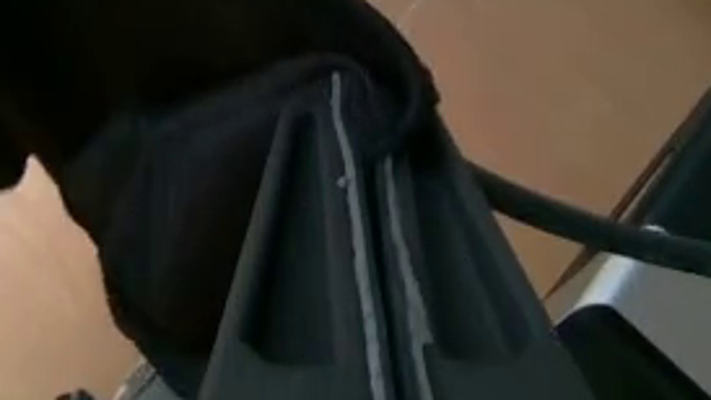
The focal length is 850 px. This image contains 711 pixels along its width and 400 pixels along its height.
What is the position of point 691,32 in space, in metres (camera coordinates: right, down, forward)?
(0.606, -0.305, 1.549)

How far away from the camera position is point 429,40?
4.448ft

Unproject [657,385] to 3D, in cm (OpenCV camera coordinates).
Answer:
(13.3, 8.2, 38.9)

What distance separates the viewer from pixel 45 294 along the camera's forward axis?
1.096 meters

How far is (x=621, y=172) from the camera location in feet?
4.712

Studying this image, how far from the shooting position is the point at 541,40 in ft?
4.706

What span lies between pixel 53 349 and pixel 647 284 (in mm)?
888

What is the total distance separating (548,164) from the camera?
139.9cm

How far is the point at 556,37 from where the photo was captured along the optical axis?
144.6 centimetres

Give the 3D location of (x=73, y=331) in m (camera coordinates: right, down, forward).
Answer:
(-0.375, 0.174, 1.104)

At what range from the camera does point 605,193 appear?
1417mm

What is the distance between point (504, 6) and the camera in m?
1.423

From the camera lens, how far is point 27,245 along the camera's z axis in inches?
43.16
